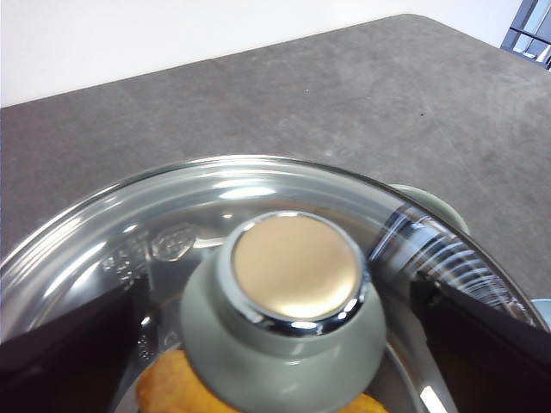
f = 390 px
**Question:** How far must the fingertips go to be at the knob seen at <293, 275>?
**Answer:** 1.3 centimetres

